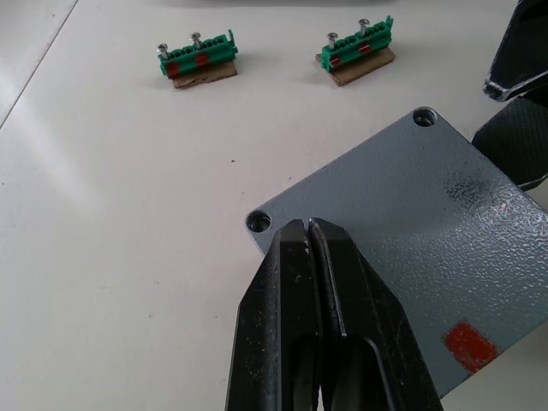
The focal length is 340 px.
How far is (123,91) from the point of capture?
0.732ft

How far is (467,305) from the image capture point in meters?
0.09

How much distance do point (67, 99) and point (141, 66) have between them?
5.4cm

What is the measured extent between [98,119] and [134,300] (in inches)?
4.81

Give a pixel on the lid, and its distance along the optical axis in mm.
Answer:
(412, 223), 105 mm

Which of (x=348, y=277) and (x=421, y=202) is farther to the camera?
(x=421, y=202)

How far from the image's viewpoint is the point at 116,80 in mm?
228

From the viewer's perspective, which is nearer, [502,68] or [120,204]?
[502,68]

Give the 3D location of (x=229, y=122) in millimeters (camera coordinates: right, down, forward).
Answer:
(-28, -50, 205)

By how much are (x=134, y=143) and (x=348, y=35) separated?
0.16 m

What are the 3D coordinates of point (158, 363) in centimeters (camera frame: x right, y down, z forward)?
(-5.2, 7.1, 14.9)

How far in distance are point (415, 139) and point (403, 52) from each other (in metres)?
0.13

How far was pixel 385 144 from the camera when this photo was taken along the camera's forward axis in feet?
0.39

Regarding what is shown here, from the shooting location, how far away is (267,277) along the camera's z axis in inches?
2.80

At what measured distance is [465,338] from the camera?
0.09 metres

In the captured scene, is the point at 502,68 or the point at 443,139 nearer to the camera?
the point at 502,68

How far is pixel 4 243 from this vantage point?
0.18 metres

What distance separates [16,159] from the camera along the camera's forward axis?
0.21m
